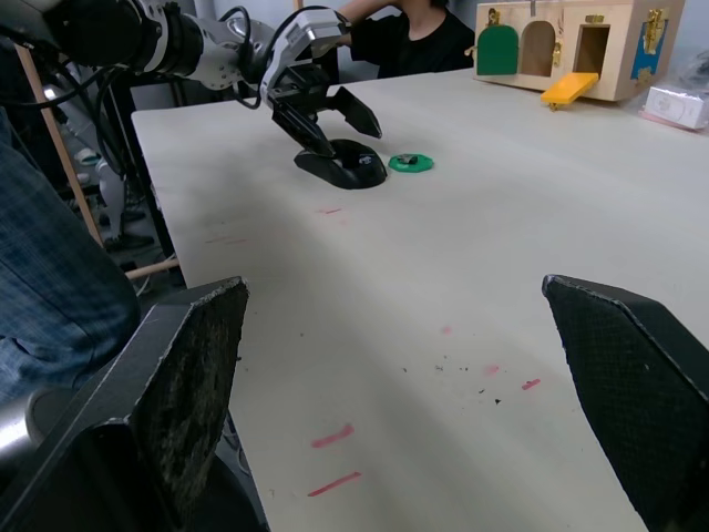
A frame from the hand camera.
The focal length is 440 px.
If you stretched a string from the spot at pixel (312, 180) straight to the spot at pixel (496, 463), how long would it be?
A string stretched from the spot at pixel (312, 180) to the spot at pixel (496, 463) would measure 335 mm.
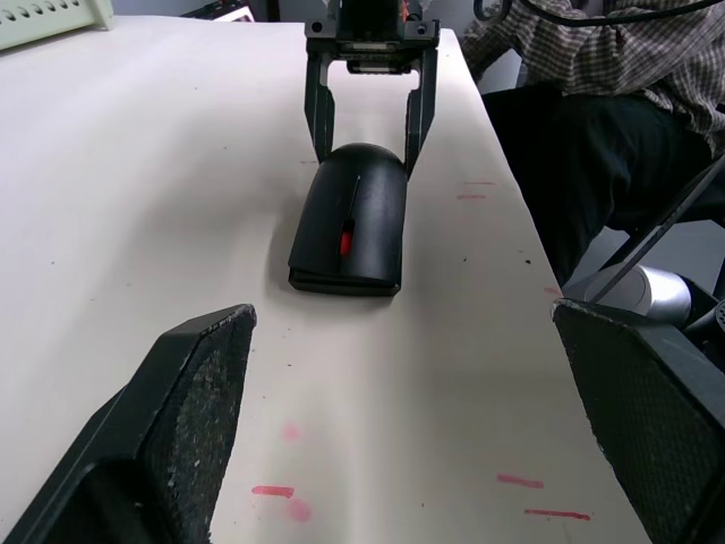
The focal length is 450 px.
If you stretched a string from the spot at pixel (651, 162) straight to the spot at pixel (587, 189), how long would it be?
A string stretched from the spot at pixel (651, 162) to the spot at pixel (587, 189) would measure 144 mm.
